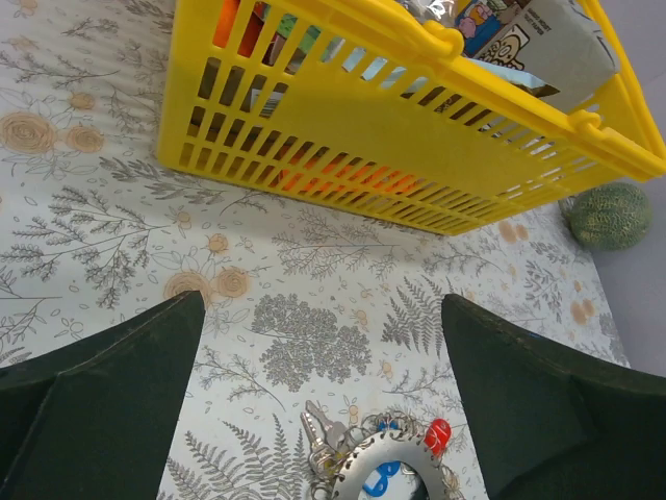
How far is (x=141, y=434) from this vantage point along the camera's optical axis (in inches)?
4.01

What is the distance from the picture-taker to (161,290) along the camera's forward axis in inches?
13.25

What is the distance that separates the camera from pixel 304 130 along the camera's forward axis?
1.033 ft

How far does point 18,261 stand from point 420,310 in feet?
1.270

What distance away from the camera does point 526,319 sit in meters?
0.577

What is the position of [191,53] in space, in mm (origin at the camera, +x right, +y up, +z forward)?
(-80, 120, 242)

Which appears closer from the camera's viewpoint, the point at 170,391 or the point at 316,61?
the point at 170,391

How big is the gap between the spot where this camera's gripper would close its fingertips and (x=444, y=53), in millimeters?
163

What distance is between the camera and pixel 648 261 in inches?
27.63

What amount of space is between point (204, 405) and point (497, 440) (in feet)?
0.882

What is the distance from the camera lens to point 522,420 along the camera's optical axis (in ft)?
0.293

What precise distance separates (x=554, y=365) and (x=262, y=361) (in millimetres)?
303

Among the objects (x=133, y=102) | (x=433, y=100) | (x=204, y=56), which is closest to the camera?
(x=204, y=56)

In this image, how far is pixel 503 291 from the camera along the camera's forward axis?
574 millimetres

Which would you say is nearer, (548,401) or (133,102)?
(548,401)

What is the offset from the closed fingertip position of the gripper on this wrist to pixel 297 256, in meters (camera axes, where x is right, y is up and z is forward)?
(-0.027, 0.015, 0.268)

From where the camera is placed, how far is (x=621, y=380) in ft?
0.234

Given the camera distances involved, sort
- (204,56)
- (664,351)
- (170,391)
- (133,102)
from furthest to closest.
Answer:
(664,351) > (133,102) > (204,56) > (170,391)

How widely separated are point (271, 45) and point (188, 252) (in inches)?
7.49

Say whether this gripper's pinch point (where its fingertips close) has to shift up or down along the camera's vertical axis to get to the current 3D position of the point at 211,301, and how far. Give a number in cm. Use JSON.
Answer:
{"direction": "down", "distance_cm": 2.3}

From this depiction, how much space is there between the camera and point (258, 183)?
0.400 meters

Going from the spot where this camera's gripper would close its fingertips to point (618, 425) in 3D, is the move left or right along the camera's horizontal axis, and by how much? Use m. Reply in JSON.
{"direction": "right", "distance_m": 0.045}

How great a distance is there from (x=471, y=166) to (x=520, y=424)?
31.2 centimetres

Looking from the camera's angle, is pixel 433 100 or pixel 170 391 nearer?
pixel 170 391

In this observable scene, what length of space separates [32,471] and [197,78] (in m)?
0.248

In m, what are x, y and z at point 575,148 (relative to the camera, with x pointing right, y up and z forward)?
(0.200, 0.084, 0.322)

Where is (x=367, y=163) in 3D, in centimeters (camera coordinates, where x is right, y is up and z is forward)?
(3.8, 8.0, 36.1)
